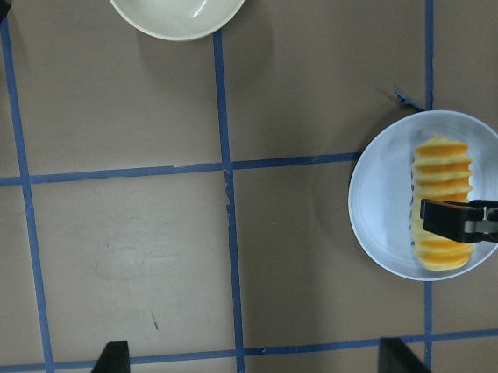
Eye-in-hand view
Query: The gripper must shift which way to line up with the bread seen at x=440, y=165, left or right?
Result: Right.
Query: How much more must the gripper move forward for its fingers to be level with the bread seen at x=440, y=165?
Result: Roughly 30 centimeters.
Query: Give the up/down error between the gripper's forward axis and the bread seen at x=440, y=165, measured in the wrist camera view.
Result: Up by 7 centimeters.
